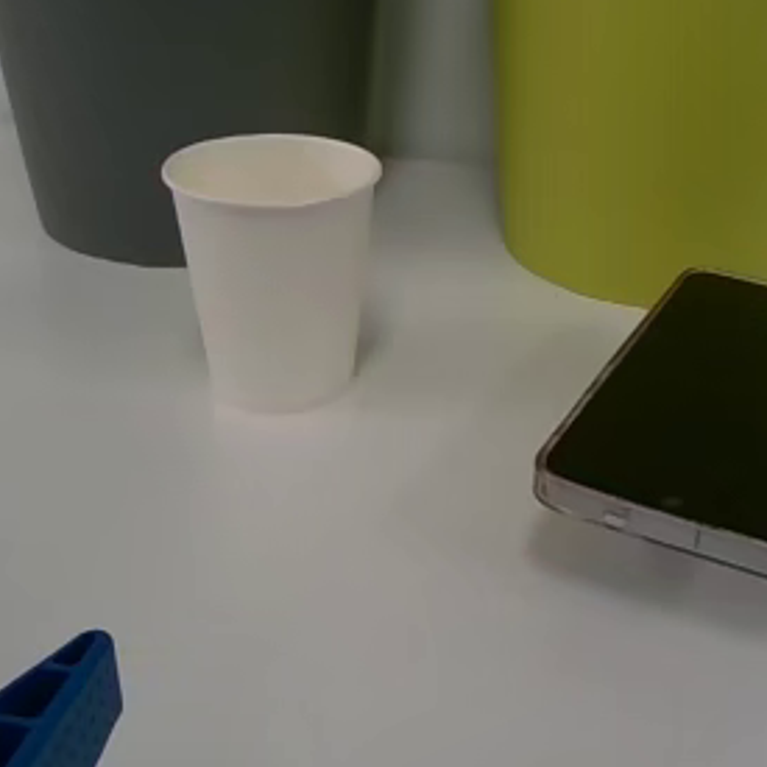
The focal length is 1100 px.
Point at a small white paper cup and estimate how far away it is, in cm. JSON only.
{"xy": [277, 255], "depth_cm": 35.0}
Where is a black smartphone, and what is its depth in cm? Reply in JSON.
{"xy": [737, 422], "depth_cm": 32.5}
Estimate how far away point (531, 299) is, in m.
0.483
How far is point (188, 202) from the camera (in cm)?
34.5
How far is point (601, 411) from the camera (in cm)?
32.6
